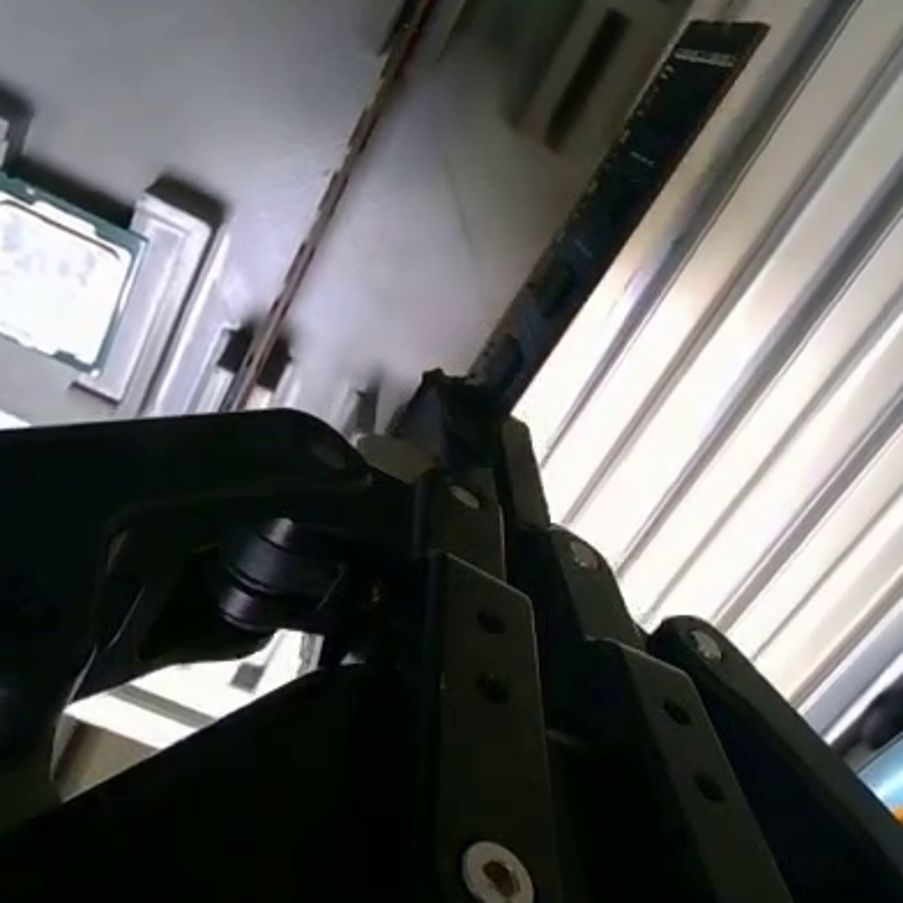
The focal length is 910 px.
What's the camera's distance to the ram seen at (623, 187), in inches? 5.8 inches
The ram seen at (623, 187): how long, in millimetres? 69 millimetres
